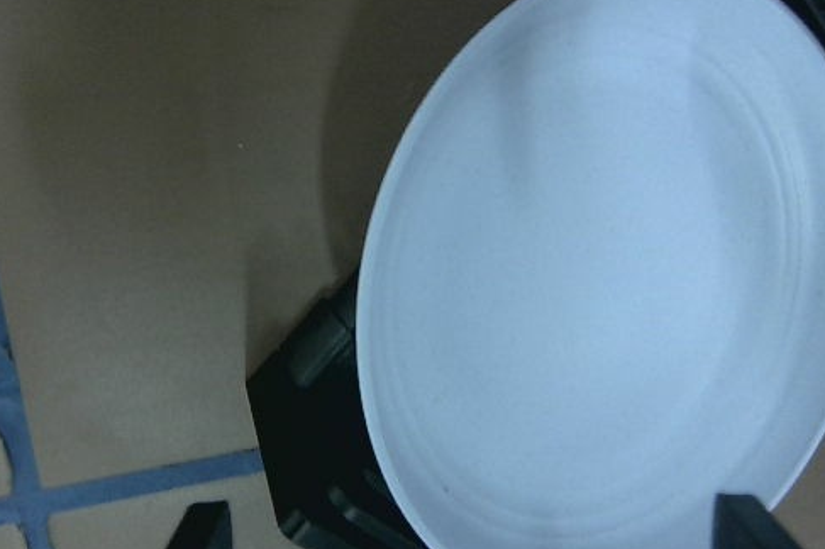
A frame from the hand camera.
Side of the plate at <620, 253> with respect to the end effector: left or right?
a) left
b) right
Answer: b
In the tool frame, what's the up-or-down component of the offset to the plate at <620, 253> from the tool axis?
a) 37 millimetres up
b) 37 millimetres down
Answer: a
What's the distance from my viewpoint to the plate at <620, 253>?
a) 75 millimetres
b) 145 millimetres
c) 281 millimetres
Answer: c
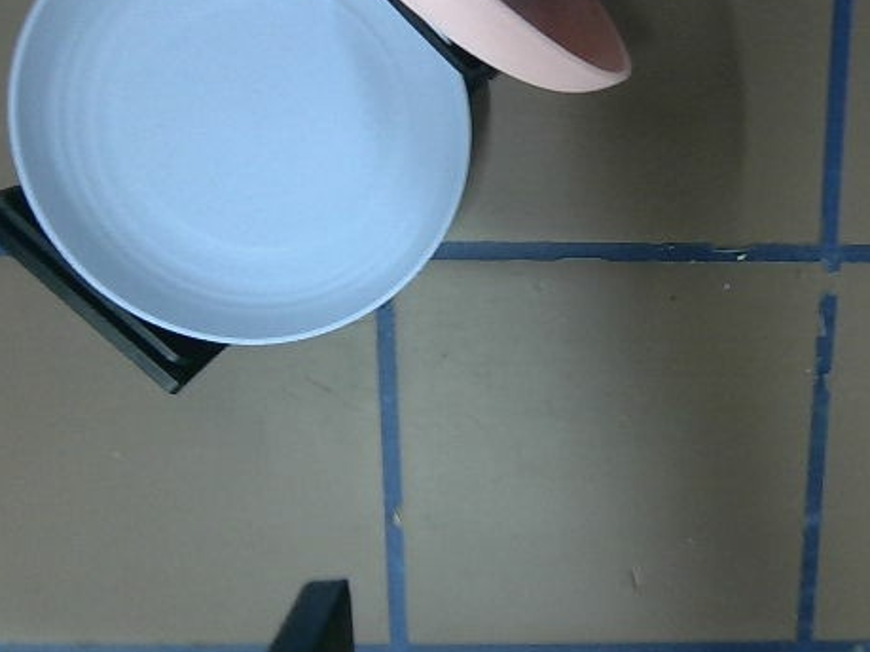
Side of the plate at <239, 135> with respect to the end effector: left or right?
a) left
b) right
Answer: a
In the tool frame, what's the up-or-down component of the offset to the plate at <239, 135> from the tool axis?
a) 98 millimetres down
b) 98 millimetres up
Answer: b
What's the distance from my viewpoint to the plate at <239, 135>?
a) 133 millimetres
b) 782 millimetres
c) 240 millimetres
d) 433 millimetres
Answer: d
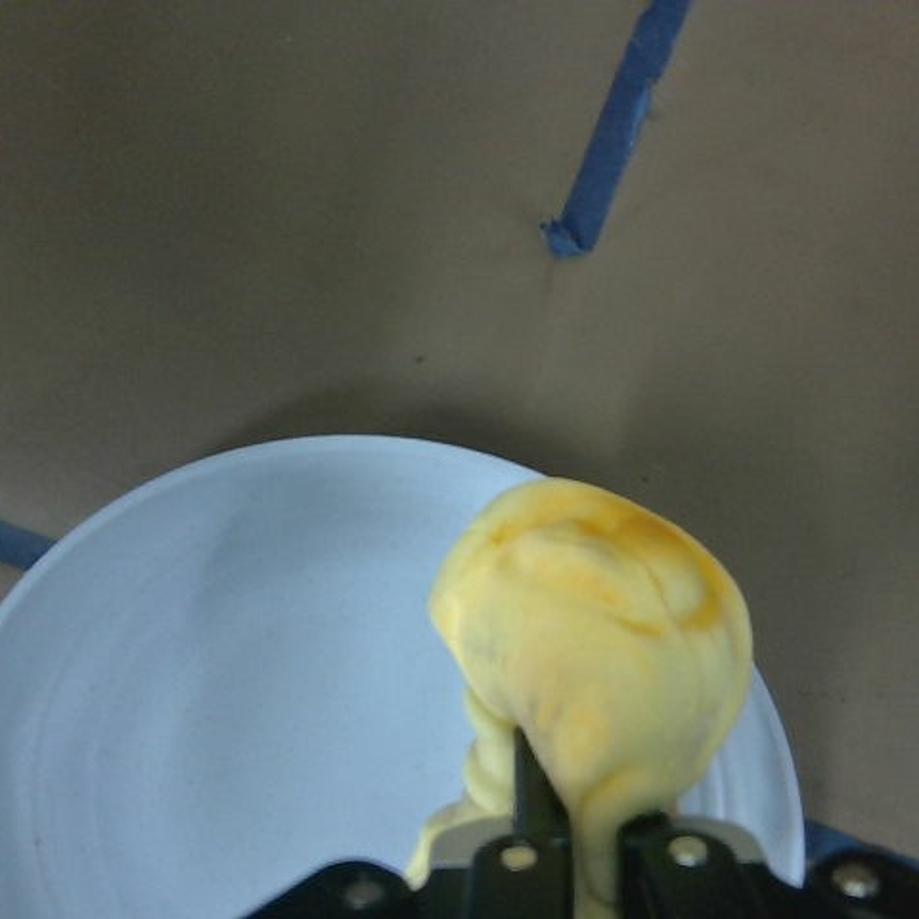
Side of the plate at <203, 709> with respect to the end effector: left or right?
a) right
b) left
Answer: b
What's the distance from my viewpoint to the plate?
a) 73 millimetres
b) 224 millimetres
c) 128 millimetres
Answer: b
